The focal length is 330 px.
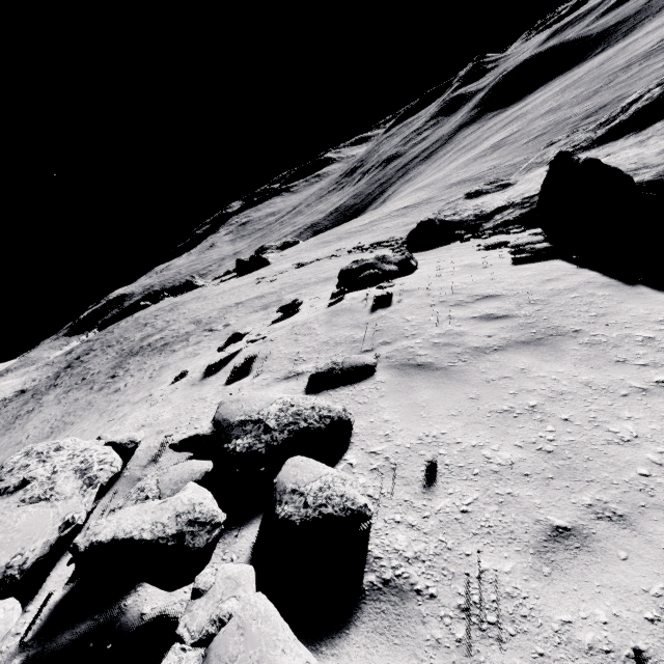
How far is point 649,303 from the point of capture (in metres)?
5.15

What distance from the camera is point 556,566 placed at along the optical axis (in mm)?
2311

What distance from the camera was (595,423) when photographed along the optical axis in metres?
3.30

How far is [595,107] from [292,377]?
68.1 m

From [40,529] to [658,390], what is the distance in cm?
640

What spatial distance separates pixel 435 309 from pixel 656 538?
5082 millimetres

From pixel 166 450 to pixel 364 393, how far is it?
3031mm

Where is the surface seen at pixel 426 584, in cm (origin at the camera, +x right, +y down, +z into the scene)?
(69, 185, 243)

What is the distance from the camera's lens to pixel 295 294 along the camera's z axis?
1931 cm

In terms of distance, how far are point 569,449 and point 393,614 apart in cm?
214

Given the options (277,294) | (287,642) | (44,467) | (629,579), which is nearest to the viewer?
(287,642)

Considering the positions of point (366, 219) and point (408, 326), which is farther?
point (366, 219)

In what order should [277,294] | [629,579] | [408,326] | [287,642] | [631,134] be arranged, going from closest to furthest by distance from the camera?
1. [287,642]
2. [629,579]
3. [408,326]
4. [277,294]
5. [631,134]

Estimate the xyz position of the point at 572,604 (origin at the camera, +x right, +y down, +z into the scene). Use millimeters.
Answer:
(1526, 1730, 2109)

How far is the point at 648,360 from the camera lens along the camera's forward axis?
13.1 feet

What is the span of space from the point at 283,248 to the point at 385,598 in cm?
7888

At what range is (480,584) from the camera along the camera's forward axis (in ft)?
7.66

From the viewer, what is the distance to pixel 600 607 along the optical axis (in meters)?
2.06

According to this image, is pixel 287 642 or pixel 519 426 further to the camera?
pixel 519 426

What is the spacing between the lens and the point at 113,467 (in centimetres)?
405

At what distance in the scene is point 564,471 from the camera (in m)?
2.93

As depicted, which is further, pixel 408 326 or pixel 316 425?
pixel 408 326

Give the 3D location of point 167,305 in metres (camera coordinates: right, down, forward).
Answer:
(-22.72, -3.66, 45.88)
